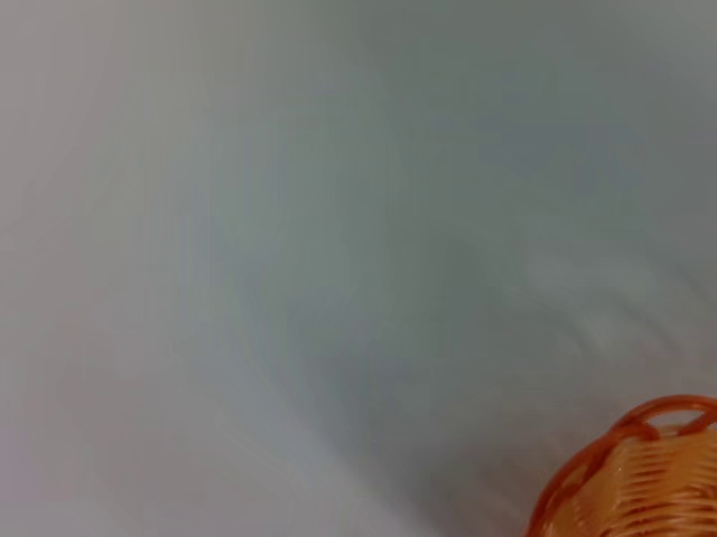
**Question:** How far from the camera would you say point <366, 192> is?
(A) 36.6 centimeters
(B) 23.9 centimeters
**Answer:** B

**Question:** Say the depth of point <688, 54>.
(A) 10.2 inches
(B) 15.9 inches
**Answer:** A

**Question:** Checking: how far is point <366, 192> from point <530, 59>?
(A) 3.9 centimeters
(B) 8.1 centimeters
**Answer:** B

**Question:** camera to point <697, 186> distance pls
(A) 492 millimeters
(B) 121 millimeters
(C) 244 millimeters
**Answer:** C

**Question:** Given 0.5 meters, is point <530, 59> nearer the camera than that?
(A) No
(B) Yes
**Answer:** B

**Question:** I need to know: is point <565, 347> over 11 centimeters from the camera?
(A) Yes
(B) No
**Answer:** A

